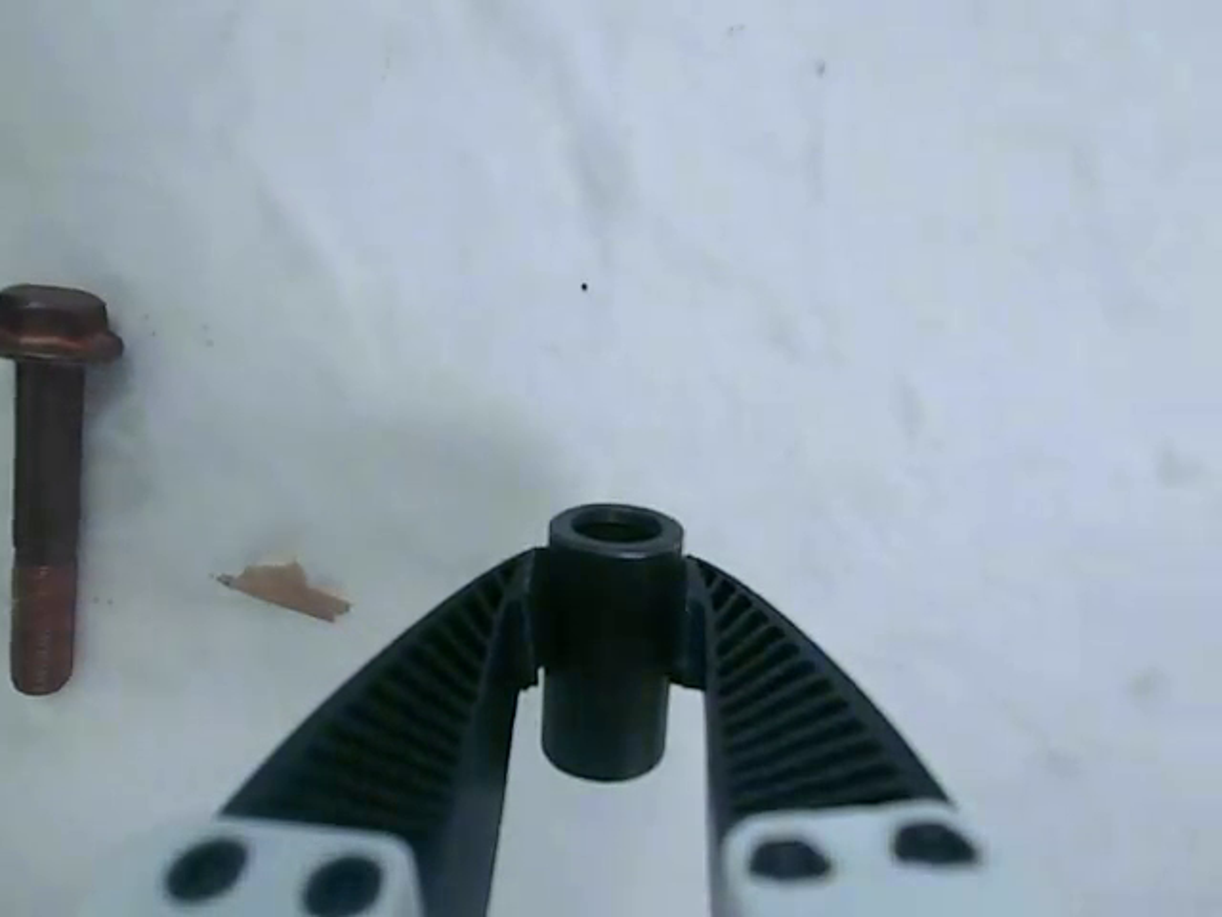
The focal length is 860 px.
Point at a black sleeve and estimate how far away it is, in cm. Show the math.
Location: (613, 660)
Edges: (614, 505), (614, 782)
Size in the image = 782 - 505 = 277 px
Real size ~ 4.1 cm
Depth = focal length * real size / size in the image = 860 * 4.1 / 277 = 12.7 cm
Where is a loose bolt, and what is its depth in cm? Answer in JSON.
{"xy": [44, 488], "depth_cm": 15.6}
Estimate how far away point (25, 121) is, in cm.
14.9
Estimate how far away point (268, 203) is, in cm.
15.4
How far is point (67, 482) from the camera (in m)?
0.158
